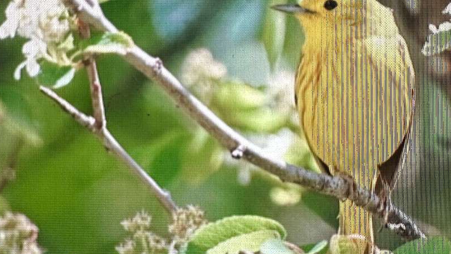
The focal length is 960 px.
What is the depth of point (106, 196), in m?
0.404
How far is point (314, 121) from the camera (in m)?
0.393
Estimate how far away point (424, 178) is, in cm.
39.5
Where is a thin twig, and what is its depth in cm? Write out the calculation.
Pixel: (115, 150)
Edge pixels: (42, 86), (178, 209)
Size in pixels = √((178 − 42)² + (209 − 86)²) = 183 px
Real size ≈ 7.7 cm
Depth = focal length × real size / size in pixels = 960 × 7.7 / 183 = 40.4 cm
